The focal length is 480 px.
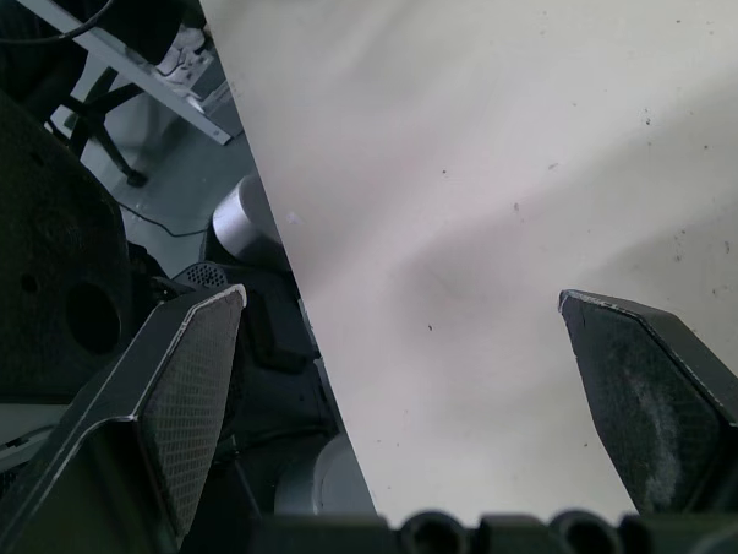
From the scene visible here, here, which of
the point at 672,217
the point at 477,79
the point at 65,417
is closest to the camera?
the point at 65,417

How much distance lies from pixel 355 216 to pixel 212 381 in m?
0.11

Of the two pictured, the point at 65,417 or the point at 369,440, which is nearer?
the point at 65,417

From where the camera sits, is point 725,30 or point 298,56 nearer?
point 725,30

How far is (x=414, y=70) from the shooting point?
0.19 metres

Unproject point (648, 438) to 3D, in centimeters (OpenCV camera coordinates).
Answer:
(4.3, 2.5, 7.3)

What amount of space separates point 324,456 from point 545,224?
20.8 cm

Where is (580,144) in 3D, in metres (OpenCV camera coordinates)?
(0.064, -0.040, 0.145)

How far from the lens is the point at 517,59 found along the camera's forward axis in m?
0.17

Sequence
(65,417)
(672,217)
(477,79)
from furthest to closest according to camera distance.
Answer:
(477,79), (672,217), (65,417)

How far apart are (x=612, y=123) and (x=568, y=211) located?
0.03m

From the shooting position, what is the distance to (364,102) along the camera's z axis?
0.20 m

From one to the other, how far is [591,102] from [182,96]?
1.57 meters

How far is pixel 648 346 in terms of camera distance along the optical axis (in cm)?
7.3

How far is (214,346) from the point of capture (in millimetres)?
87

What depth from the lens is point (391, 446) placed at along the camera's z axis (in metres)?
0.15

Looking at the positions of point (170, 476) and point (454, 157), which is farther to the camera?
point (454, 157)

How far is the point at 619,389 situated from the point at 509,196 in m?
0.08

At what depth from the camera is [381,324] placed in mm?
165

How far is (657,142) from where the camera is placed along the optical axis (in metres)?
0.13

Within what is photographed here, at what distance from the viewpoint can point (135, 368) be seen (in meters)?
0.07

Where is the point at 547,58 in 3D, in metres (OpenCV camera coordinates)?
(0.060, -0.073, 0.160)

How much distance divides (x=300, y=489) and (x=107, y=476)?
253 millimetres
